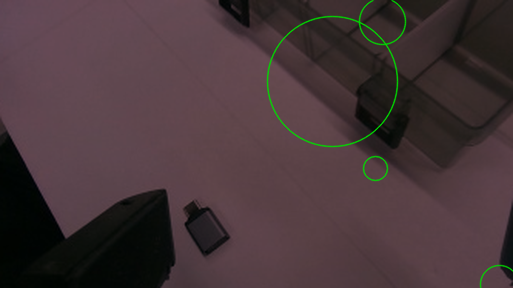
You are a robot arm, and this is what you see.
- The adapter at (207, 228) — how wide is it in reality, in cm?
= 1.5
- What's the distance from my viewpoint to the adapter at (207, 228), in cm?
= 15.9
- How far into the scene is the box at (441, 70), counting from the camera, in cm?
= 18.0
